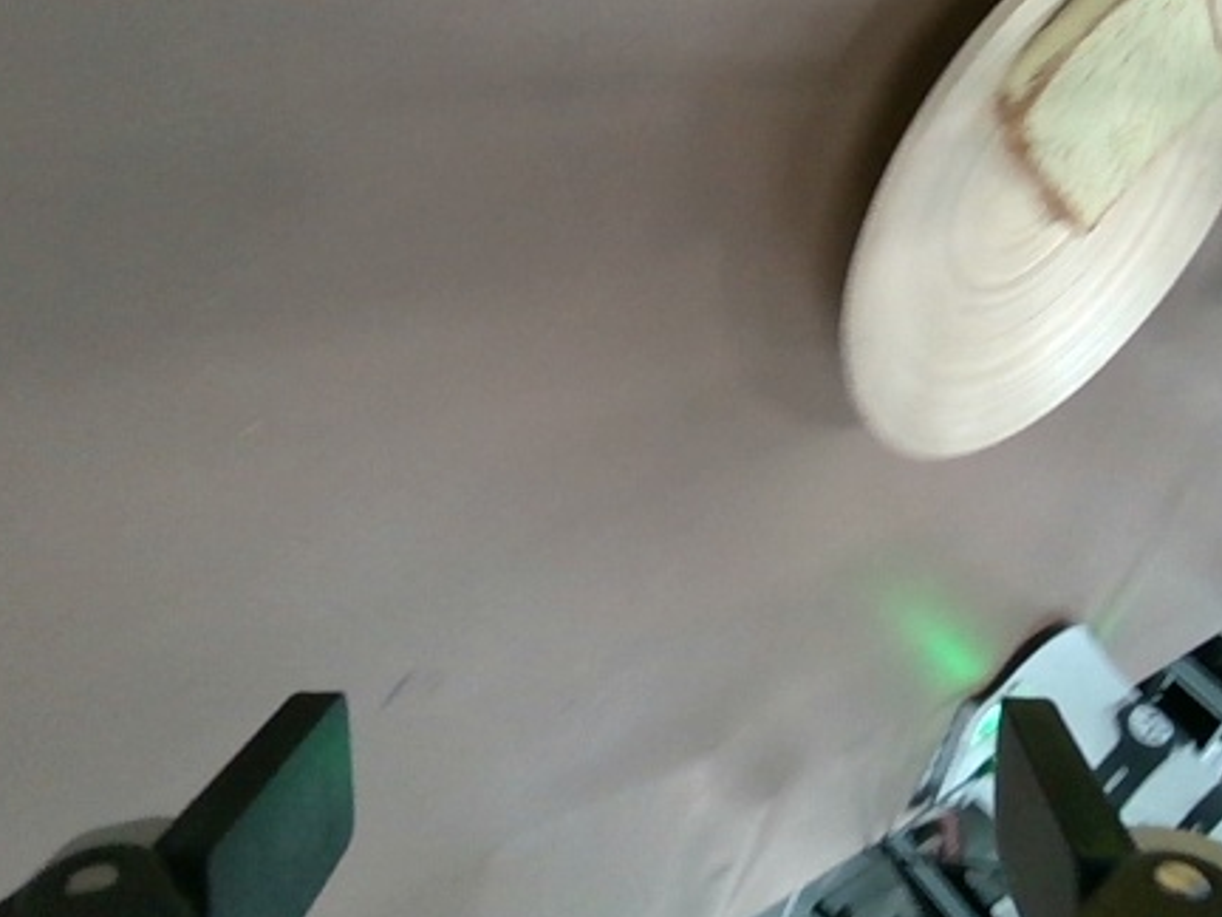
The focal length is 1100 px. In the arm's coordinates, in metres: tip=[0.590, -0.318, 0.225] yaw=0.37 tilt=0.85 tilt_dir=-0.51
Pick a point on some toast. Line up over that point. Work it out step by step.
Toast: at (1115, 80)
Spot straight below the gripper: (217, 144)
Offset right in the picture ≈ 0.361 m
Offset up in the picture ≈ -0.076 m (as if seen from straight overhead; perspective puts the point's pixel above the landing spot)
Picture right, in the arm's axes = (cos(yaw), sin(yaw)) = (cos(0.37), sin(0.37)) = (0.932, 0.362)
Picture up, in the arm's axes = (-sin(yaw), cos(yaw)) = (-0.362, 0.932)
Move = offset right · picture right + offset up · picture up = 0.361 · (0.932, 0.362) + (-0.076) · (-0.362, 0.932) = (0.364, 0.060) m
New position = tip + move = (0.590, -0.318) + (0.364, 0.060) = (0.954, -0.258) m
Distance to move = √(0.364² + 0.060²) = 0.369 m
Lined up before moving (within 0.02 m)? 0.369 ≥ 0.02, so no
